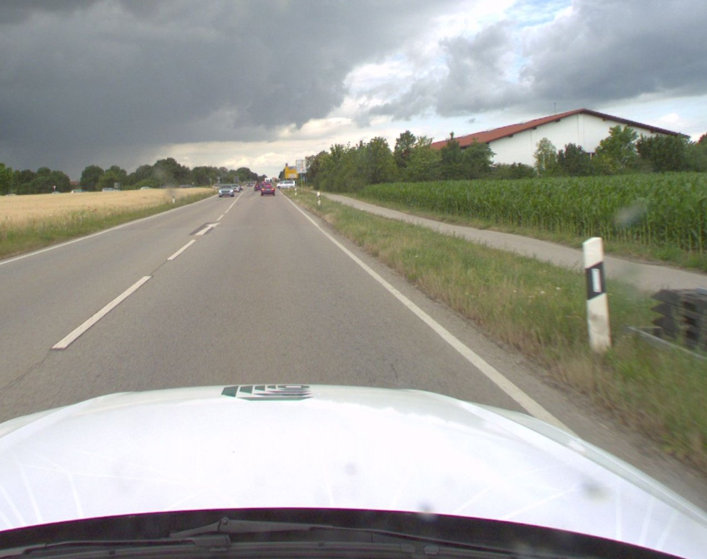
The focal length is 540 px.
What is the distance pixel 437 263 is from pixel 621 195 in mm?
10391

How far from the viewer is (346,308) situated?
6822mm

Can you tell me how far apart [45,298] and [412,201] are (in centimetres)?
2929

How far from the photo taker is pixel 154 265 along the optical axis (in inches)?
395

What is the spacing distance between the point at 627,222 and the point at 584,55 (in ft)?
39.9

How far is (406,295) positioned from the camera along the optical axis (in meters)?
7.66

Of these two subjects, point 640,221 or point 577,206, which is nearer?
point 640,221

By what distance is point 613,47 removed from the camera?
4119mm

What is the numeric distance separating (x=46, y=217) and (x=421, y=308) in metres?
16.4

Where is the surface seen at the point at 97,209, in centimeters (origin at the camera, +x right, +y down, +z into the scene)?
(-1231, -315, 2409)

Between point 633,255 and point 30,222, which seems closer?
point 633,255

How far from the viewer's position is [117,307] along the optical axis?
6.51 m

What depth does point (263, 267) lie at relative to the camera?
32.3ft

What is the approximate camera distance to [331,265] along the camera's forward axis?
1029 centimetres

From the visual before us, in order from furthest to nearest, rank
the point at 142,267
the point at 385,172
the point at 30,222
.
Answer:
the point at 385,172 → the point at 30,222 → the point at 142,267

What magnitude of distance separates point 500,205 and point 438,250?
12.8 m

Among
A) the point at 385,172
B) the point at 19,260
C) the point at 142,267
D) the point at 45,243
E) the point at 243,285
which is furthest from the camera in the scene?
the point at 385,172

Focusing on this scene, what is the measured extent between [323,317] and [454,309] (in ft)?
5.13

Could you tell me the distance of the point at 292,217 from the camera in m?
23.6

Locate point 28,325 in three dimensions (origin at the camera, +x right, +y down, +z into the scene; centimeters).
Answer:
(-365, 54, 567)

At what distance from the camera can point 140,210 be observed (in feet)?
101

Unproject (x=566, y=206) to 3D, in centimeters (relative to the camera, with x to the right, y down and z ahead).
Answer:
(627, -230, 1753)

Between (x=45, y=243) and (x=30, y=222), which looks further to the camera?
(x=30, y=222)
